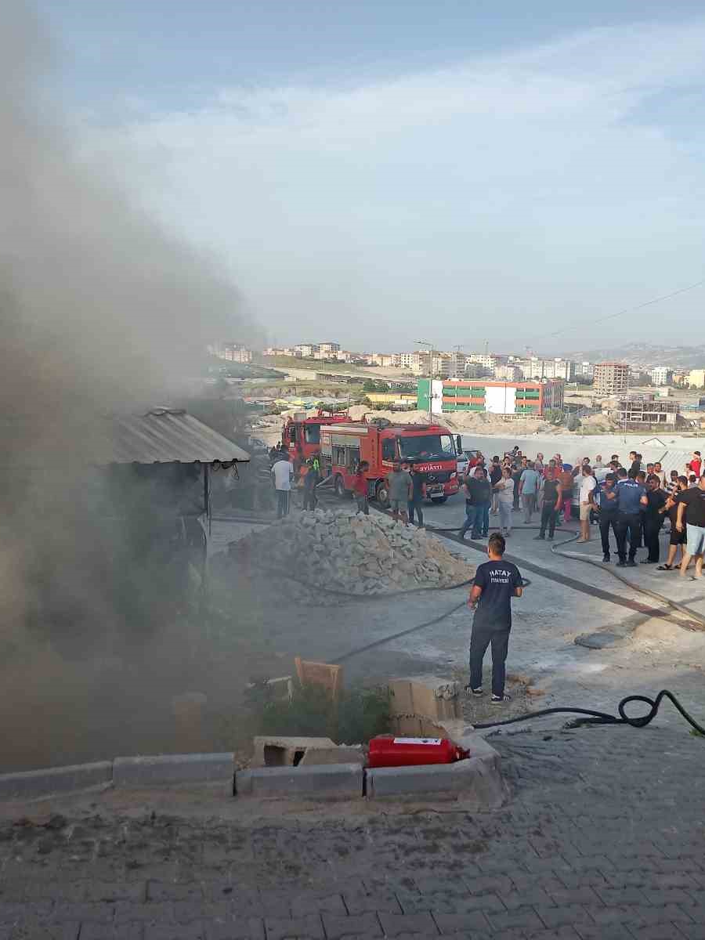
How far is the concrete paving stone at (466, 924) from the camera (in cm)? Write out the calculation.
Edges: (435, 925), (491, 925)
Actual span ≈ 24.5 cm
Span in pixels = 491 - 435 = 56 px
Focal length ≈ 870 px
Distance from the camera = focal length × actual span / span in pixels = 870 × 24.5 / 56 = 380.6 cm
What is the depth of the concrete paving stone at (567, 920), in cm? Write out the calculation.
Edges: (541, 920), (591, 920)
Actual span ≈ 22.8 cm
Span in pixels = 591 - 541 = 50 px
Distance from the camera = focal length × actual span / span in pixels = 870 × 22.8 / 50 = 396.7 cm
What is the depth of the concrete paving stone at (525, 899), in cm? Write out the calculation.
Edges: (502, 903), (557, 894)
Actual span ≈ 26.4 cm
Span in pixels = √((557 - 502)² + (903 - 894)²) = 56 px
Distance from the camera = focal length × actual span / span in pixels = 870 × 26.4 / 56 = 410.1 cm
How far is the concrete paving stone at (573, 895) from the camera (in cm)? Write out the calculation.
Edges: (545, 893), (609, 897)
Actual span ≈ 30.1 cm
Span in pixels = √((609 - 545)² + (897 - 893)²) = 64 px
Distance from the camera = focal length × actual span / span in pixels = 870 × 30.1 / 64 = 409.2 cm
